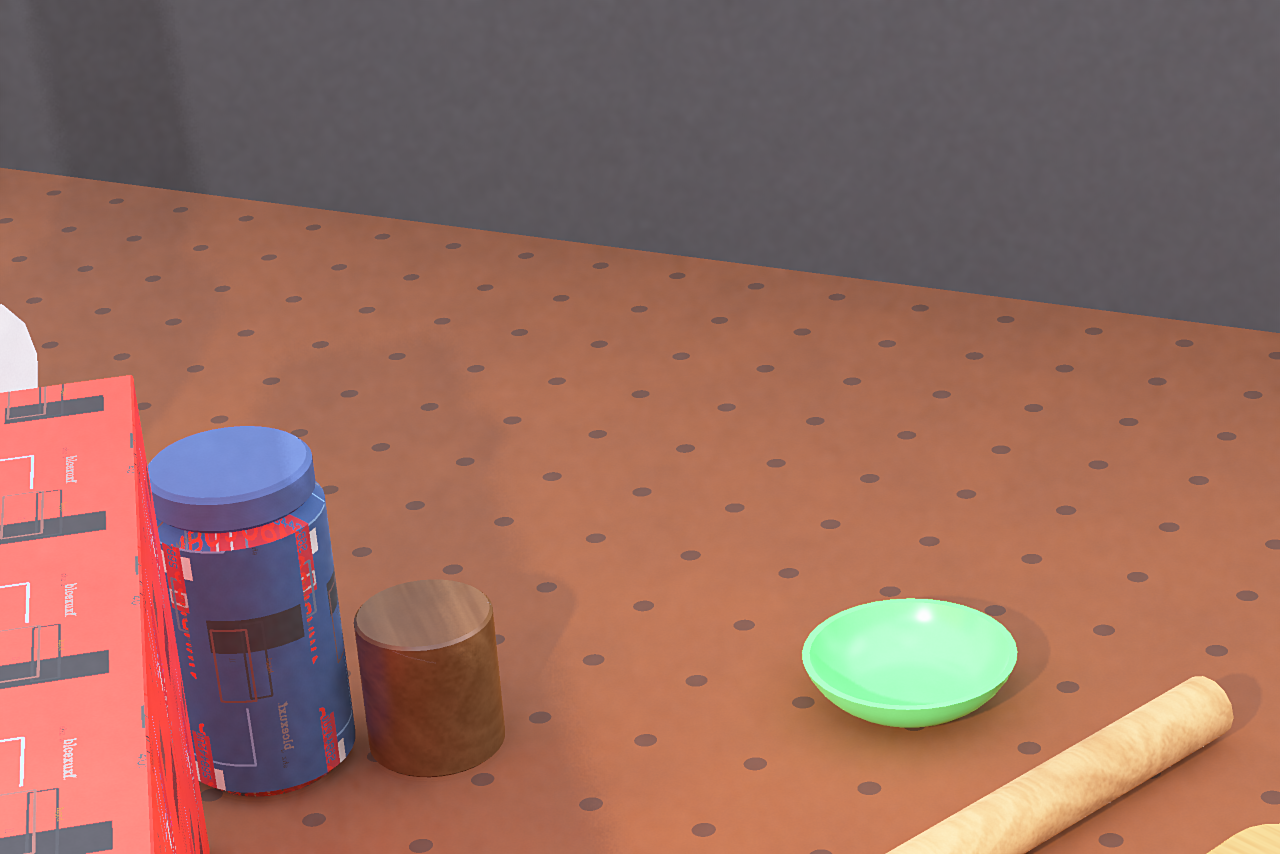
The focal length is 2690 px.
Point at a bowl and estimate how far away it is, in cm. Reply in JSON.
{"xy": [909, 661], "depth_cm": 110.8}
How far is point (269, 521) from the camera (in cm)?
100.5
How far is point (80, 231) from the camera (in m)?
1.617
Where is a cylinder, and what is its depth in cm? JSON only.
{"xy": [430, 677], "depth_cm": 103.9}
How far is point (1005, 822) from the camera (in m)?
0.970
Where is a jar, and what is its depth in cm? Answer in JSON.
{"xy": [253, 608], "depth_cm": 101.3}
